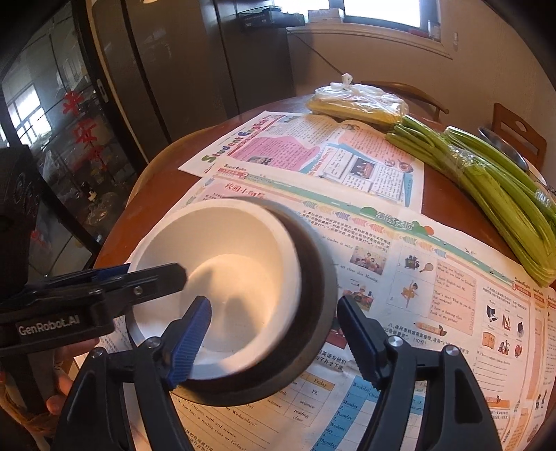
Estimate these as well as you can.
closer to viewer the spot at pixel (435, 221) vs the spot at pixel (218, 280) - The spot at pixel (218, 280).
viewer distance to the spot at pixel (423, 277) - 16.9 cm.
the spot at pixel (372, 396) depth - 12.0 cm.
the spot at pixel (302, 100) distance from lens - 48.5 cm.
